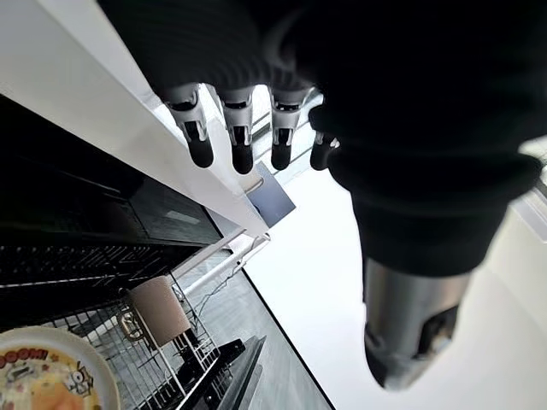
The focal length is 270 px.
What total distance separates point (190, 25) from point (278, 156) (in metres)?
0.100

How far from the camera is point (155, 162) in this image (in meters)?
0.240

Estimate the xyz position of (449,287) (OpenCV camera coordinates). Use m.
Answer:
(0.051, 0.020, 0.078)

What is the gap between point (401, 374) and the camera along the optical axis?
0.117 metres

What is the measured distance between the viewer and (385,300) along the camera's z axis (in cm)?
9.0

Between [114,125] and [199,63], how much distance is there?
0.404ft

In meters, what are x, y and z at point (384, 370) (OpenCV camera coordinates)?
(0.050, 0.070, 0.122)

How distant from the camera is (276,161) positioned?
0.170 metres

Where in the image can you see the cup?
(158, 310)

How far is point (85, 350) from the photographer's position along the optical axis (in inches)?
14.67

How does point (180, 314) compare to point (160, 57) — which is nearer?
point (160, 57)

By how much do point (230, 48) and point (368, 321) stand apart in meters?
0.111

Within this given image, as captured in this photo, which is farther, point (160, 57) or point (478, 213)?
point (160, 57)

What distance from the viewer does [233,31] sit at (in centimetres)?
7.1

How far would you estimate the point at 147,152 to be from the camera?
218 mm

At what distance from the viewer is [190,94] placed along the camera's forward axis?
10.9 cm

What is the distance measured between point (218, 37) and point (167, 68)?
0.024m

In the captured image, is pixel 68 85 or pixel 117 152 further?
pixel 117 152
